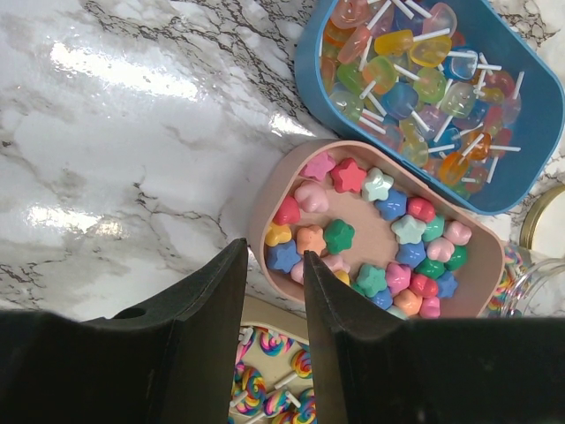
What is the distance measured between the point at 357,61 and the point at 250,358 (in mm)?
213

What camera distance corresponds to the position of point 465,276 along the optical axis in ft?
0.91

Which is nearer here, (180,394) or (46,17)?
(180,394)

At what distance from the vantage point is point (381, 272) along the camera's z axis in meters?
0.26

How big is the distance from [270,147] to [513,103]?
179mm

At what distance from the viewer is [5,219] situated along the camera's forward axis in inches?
7.41

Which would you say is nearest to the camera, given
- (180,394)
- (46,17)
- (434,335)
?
(434,335)

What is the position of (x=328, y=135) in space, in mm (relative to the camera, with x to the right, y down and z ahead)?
(30, -54, 233)

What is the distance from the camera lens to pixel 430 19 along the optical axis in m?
0.21

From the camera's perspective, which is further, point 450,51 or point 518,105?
point 518,105

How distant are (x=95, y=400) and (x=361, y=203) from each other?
221 mm

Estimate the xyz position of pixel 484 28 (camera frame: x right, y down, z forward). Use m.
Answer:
(0.123, -0.116, 0.211)

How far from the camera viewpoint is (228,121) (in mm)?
210

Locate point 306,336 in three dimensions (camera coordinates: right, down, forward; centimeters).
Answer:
(1.4, 7.8, 22.3)

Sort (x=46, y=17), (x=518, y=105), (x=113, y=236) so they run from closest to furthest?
(x=46, y=17), (x=113, y=236), (x=518, y=105)

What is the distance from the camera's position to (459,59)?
222 mm

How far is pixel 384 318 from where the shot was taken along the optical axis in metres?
0.08

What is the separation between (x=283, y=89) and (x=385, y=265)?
0.492ft

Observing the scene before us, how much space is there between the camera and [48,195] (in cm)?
19.1

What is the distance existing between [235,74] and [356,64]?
7.2cm

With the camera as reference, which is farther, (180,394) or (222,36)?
(222,36)

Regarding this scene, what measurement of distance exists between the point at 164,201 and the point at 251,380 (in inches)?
5.47

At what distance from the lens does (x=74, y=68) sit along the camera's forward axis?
180mm
